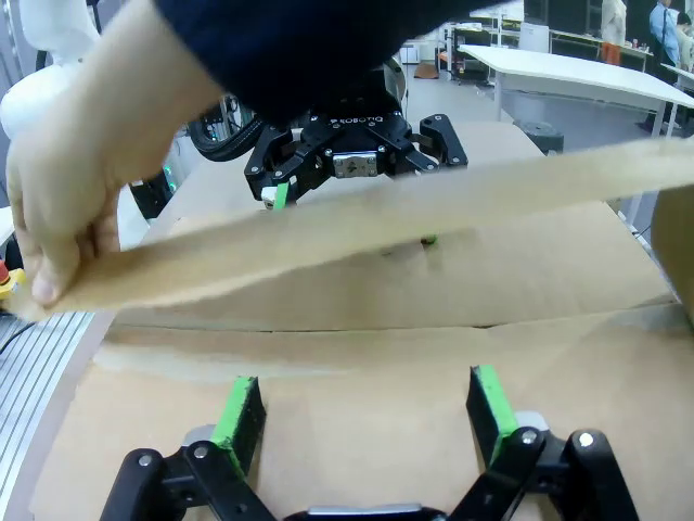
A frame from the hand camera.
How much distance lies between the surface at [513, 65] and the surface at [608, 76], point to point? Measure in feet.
1.5 ft.

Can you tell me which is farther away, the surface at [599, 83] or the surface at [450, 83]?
The surface at [450, 83].

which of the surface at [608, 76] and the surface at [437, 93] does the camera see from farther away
The surface at [437, 93].

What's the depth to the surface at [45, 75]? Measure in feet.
1.3 ft.

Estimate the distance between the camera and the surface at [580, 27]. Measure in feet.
14.8 ft.

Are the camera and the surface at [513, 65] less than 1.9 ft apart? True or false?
False.

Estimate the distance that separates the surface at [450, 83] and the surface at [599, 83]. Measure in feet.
11.6 ft.

